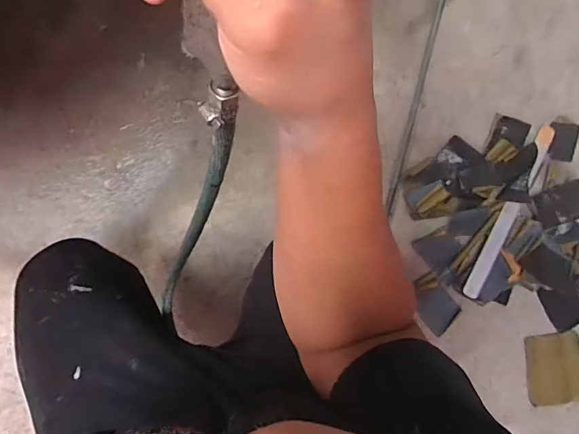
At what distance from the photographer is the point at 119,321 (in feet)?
1.882

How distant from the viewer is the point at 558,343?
2.920 ft

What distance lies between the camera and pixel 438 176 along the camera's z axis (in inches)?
34.45

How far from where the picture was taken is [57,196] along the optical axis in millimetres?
846

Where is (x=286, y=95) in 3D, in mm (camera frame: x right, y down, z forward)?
(-1, -43, 166)

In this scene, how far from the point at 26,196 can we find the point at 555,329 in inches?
40.44

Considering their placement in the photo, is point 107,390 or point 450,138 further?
point 450,138

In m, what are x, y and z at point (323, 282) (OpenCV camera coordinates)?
(0.021, 0.040, 0.284)

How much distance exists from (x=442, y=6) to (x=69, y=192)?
2.535ft

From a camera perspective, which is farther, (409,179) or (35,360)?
(409,179)

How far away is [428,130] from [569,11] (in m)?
0.374

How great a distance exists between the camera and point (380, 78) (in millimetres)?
882

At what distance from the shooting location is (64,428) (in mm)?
543

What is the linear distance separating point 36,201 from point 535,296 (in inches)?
37.43

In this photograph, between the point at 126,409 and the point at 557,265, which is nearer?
the point at 126,409

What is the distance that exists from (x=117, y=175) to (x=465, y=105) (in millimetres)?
669

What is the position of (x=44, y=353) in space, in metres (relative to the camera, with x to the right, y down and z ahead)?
(-0.292, 0.163, 0.568)

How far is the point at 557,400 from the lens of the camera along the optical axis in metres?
0.891

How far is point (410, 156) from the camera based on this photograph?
896 millimetres

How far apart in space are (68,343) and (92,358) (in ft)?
0.122

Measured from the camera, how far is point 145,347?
554 mm
